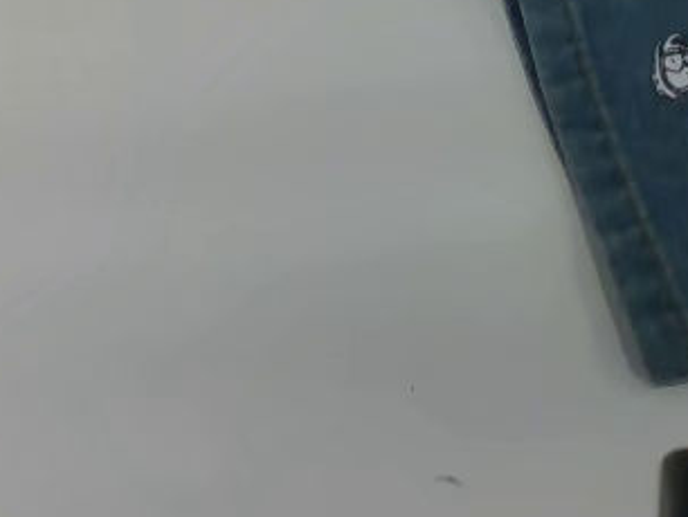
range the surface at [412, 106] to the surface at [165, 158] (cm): 8.2
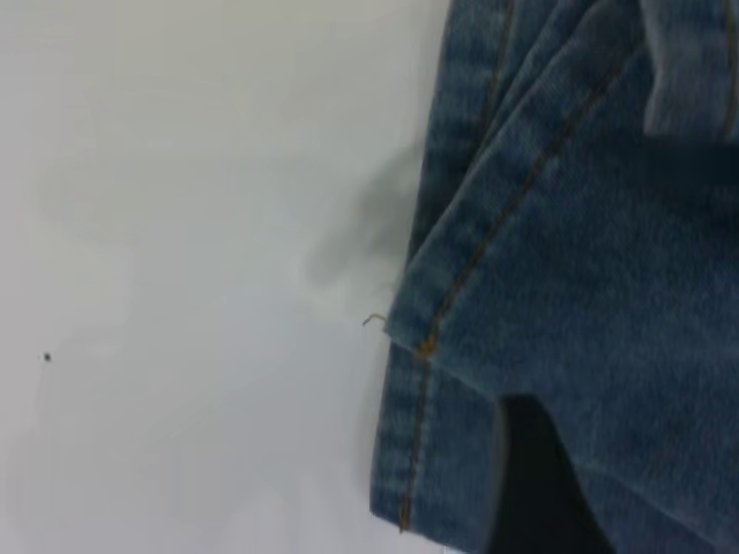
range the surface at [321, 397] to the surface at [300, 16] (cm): 11.9
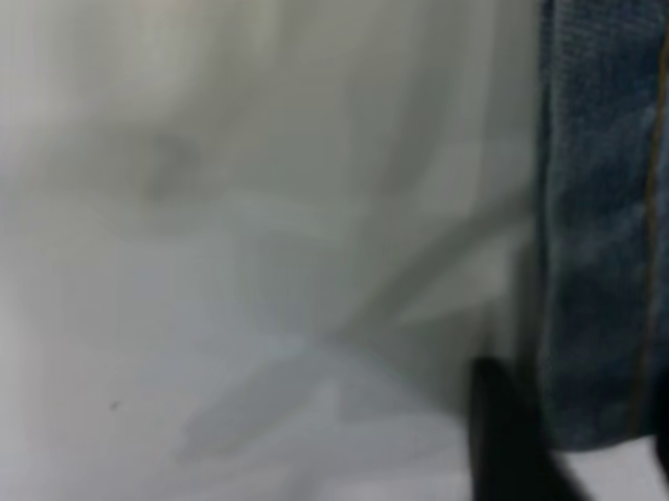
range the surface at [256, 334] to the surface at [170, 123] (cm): 4.1
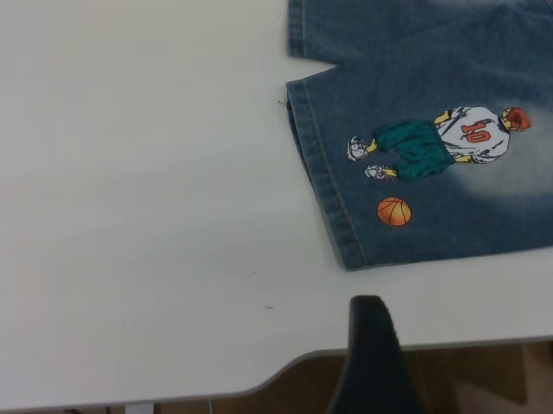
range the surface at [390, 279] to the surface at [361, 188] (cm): 7.9
